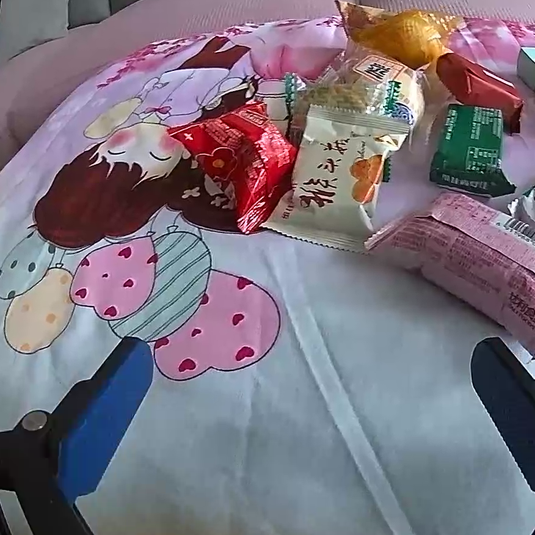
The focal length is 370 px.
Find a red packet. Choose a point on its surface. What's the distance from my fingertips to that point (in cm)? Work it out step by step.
Where the fingertips would meet: pixel (309, 330), depth ~ 13.1 cm
Red packet: pixel (239, 148), depth ~ 21.5 cm
Ahead = object depth - fingertip depth = 21.5 - 13.1 = 8.4 cm
Right of the fingertips ~ -4.2 cm
Down from the fingertips ~ -8.5 cm
Straight-line distance = sqrt(ahead**2 + right**2 + down**2) = sqrt(8.4**2 + (-4.2)**2 + (-8.5)**2) = 12.7 cm
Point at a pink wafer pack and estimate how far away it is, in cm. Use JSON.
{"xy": [503, 266], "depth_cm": 14.5}
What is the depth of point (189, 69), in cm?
37.2
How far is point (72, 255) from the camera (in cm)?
22.1
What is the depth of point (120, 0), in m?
0.94
